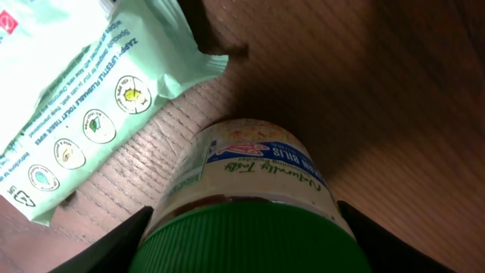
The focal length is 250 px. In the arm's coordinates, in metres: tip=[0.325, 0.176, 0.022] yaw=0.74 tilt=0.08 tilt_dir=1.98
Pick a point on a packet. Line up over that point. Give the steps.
Packet: at (135, 69)
Going straight down, the gripper lands at: (238, 179)
Gap right in the image ≈ -0.032 m
Gap up in the image ≈ 0.058 m
Image right, in the arm's axes = (cos(yaw), sin(yaw)) = (cos(0.74), sin(0.74)) = (0.738, 0.674)
Image up, in the arm's axes = (-sin(yaw), cos(yaw)) = (-0.674, 0.738)
Move = gap right · image right + gap up · image up = -0.032 · (0.738, 0.674) + 0.058 · (-0.674, 0.738) = (-0.063, 0.021) m
Target = tip + move = (0.325, 0.176) + (-0.063, 0.021) = (0.262, 0.197) m
Length of the move = √((-0.063)² + 0.021²) = 0.066 m
Already lined up (within 0.02 m)? 0.066 ≥ 0.02, so no
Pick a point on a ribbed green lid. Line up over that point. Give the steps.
Ribbed green lid: at (248, 236)
Going straight down, the gripper lands at: (238, 179)
Gap right in the image ≈ 0.001 m
Gap up in the image ≈ 0.025 m, ignoring height (the point only appears below the landing spot because of the viewpoint)
Image right, in the arm's axes = (cos(yaw), sin(yaw)) = (cos(0.74), sin(0.74)) = (0.738, 0.674)
Image up, in the arm's axes = (-sin(yaw), cos(yaw)) = (-0.674, 0.738)
Move = gap right · image right + gap up · image up = 0.001 · (0.738, 0.674) + 0.025 · (-0.674, 0.738) = (-0.016, 0.019) m
Target = tip + move = (0.325, 0.176) + (-0.016, 0.019) = (0.309, 0.195) m
Length of the move = √((-0.016)² + 0.019²) = 0.025 m
Already lined up (within 0.02 m)? 0.025 ≥ 0.02, so no
